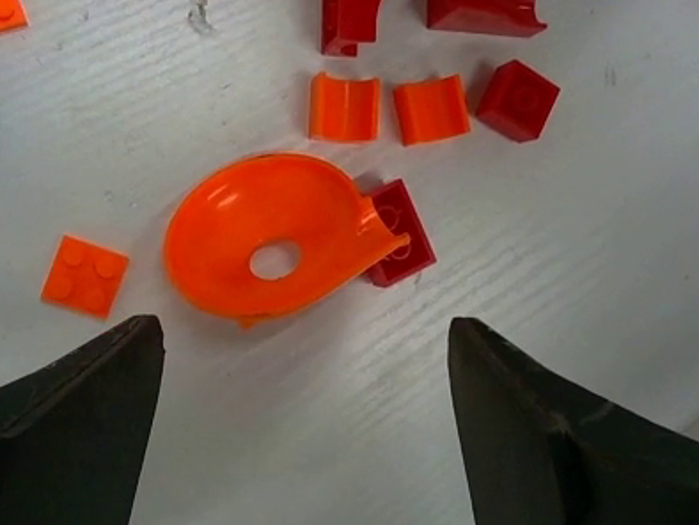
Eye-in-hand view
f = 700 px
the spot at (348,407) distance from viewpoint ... 7.3 inches
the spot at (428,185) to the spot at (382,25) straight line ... 1.8 inches
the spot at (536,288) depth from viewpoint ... 7.9 inches
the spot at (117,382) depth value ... 4.7 inches
